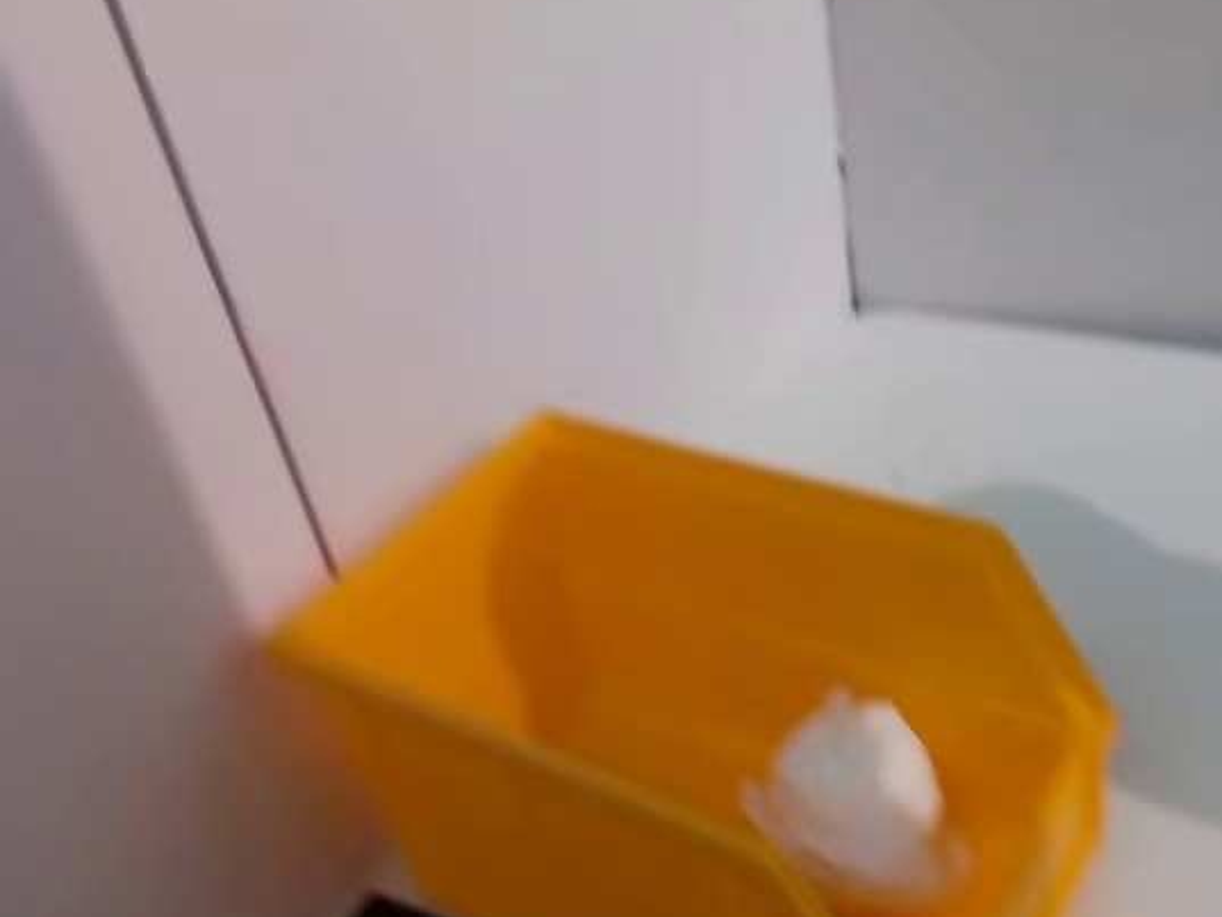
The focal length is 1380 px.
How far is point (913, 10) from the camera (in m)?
0.684
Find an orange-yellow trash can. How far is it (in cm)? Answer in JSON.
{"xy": [572, 706], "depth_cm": 53.2}
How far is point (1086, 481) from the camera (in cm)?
62.9
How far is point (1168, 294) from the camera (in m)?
0.700
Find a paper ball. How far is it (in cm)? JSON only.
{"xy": [854, 795], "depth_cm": 42.5}
